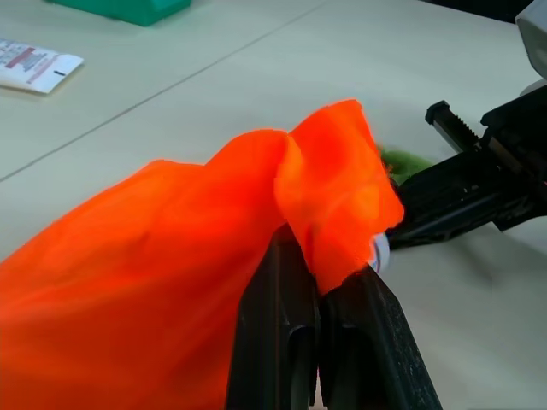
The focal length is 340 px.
Q1. Relative to the camera, is point column 138, row 89 farther off than point column 381, row 304?
A1. yes

Q2. Relative to the camera, is point column 255, row 166 farther off than point column 362, row 155?
A2. yes

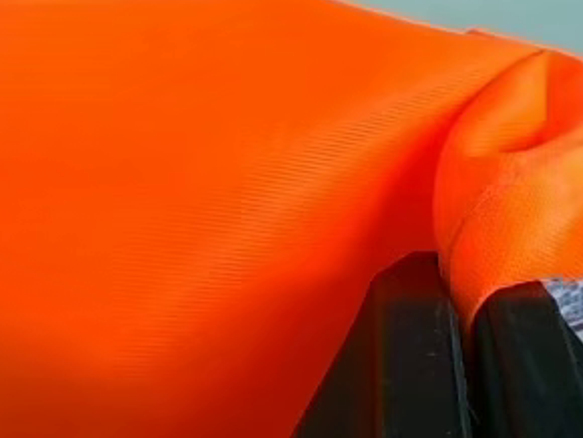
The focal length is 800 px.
Q3. Relative to the camera, is point column 147, row 344 farther off than point column 495, row 302?
A3. yes

Q4. Relative to the camera, is point column 282, row 236 farther off than point column 334, row 418?
A4. yes

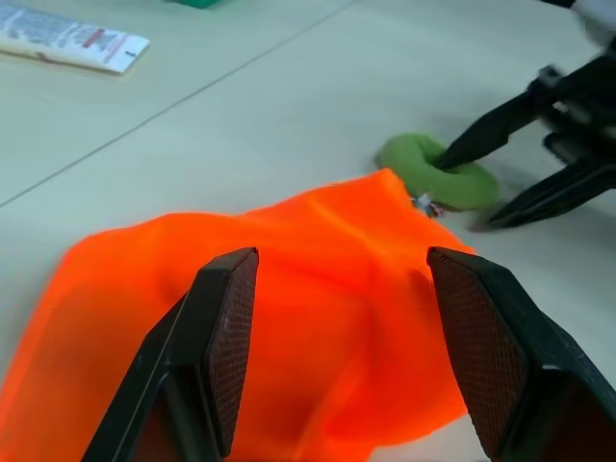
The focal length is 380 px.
Q5. Relative to the camera, is point column 53, row 323 farther off than point column 517, row 292?
A5. yes

Q6. Relative to the camera, is point column 218, row 396 farther off than point column 37, row 19?
A6. no

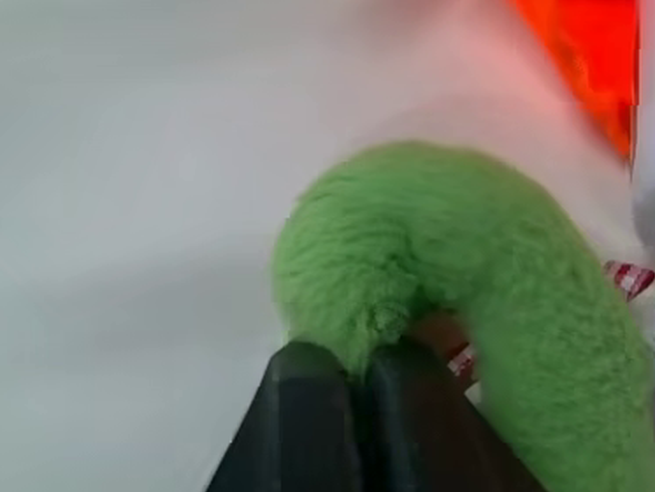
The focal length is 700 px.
Q7. Relative to the camera, is point column 561, row 287 farther off than point column 545, row 14?
A7. no

Q8. Relative to the camera, is point column 554, row 92 farther off than point column 471, row 232?
A8. yes

